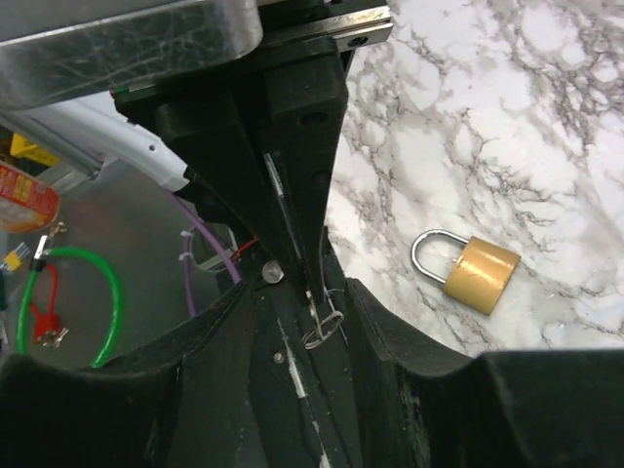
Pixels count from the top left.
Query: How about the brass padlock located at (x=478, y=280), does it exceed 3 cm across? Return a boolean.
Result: True
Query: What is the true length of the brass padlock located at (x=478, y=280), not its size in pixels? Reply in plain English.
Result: The overall length of the brass padlock located at (x=478, y=280) works out to 10.0 cm.
